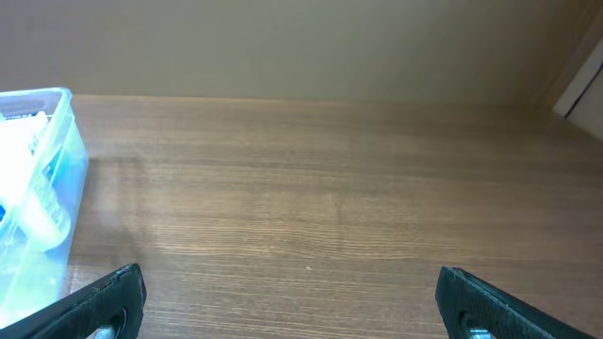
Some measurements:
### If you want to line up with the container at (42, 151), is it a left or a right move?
left

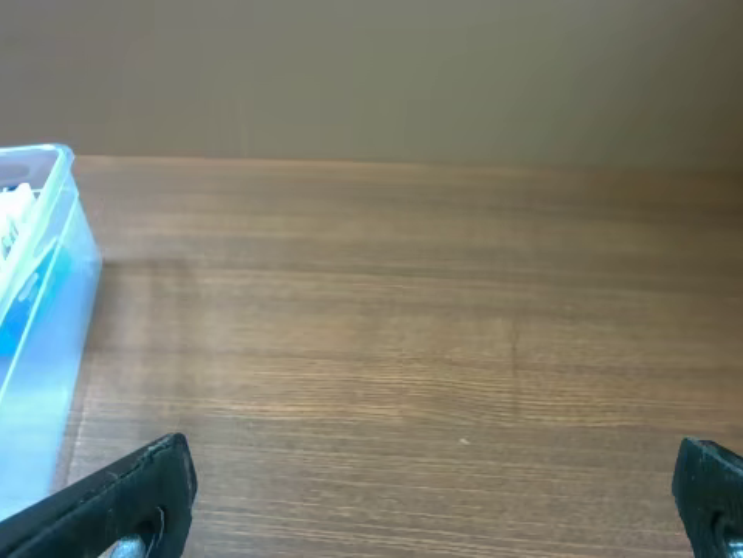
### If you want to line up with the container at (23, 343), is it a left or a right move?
left

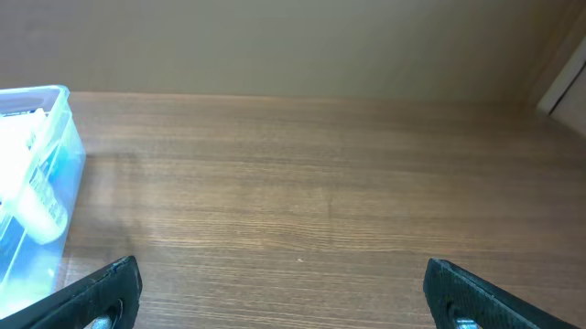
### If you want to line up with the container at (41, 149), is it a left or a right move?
left

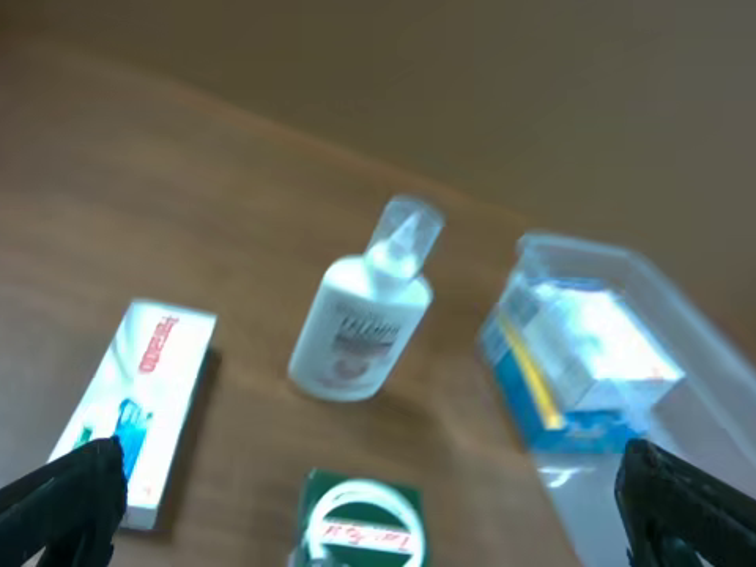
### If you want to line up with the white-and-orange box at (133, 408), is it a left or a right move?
left

